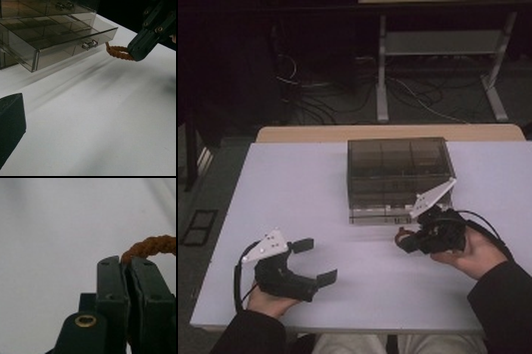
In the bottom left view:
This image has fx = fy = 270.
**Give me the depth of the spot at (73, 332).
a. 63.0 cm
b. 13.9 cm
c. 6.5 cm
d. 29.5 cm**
c

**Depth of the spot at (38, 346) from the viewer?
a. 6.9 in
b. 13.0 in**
a

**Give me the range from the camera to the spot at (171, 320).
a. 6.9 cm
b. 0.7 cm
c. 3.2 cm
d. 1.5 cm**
a

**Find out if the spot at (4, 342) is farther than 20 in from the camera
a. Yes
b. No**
b

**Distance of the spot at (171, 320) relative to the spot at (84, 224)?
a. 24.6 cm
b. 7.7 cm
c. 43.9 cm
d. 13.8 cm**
d

